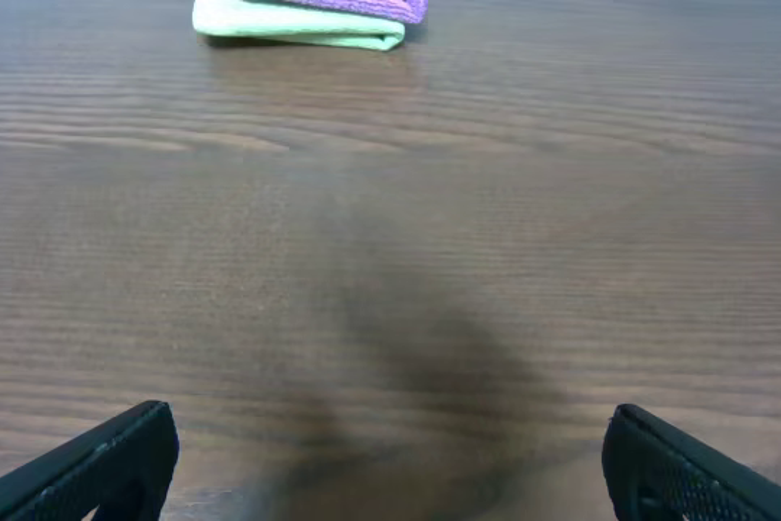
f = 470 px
Prompt: For the light green cloth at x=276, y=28, what's the left/right correction for the gripper? Measure in millimeters. Positive means right.
Response: -81

Prompt: how far forward must the claw go to be level with the light green cloth
Measure in millimeters.
Response: 318

